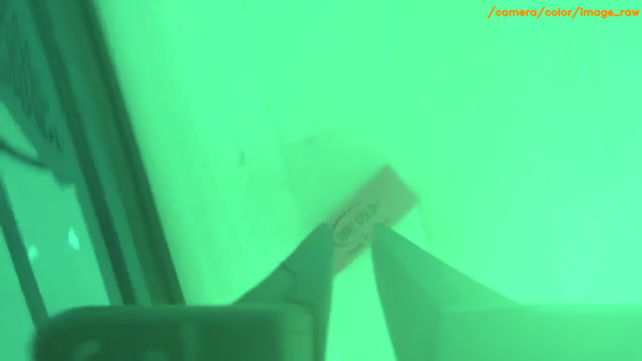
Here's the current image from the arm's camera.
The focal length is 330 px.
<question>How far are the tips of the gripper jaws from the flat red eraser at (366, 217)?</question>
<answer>It measures 0.018 m.</answer>
